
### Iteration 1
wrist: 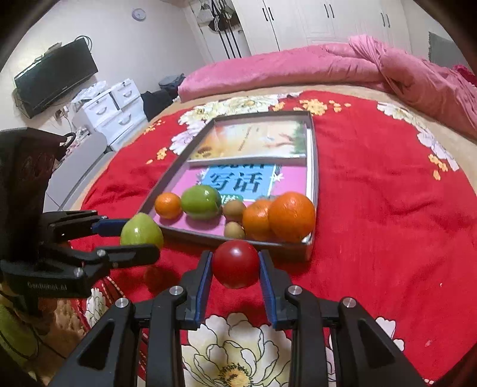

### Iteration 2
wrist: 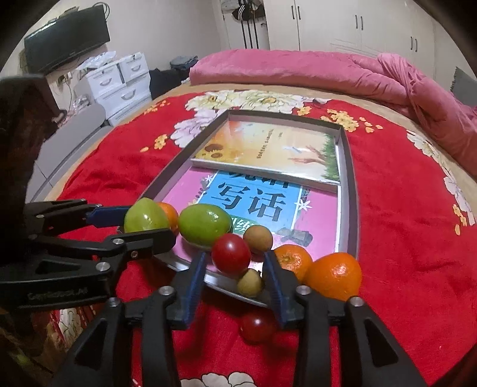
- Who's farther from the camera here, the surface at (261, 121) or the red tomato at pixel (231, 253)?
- The surface at (261, 121).
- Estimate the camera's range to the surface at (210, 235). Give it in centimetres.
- It's 14.9 cm away.
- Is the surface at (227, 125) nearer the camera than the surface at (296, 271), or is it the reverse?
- Looks like the surface at (296, 271).
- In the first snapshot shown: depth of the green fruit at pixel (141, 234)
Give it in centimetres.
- The camera is 13.9 cm from the green fruit at pixel (141, 234).
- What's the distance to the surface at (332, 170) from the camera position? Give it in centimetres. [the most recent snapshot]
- Its depth is about 21.2 cm.
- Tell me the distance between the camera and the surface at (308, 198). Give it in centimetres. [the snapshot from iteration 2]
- The surface at (308, 198) sits about 20.2 cm away.
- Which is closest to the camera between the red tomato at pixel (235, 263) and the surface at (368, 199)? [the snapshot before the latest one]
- The red tomato at pixel (235, 263), it seems.
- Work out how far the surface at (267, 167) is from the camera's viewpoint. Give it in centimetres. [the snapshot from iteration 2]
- The surface at (267, 167) sits about 22.6 cm away.
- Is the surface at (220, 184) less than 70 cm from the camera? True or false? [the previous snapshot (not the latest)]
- true
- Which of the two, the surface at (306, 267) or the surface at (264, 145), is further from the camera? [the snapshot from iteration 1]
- The surface at (264, 145) is deeper.
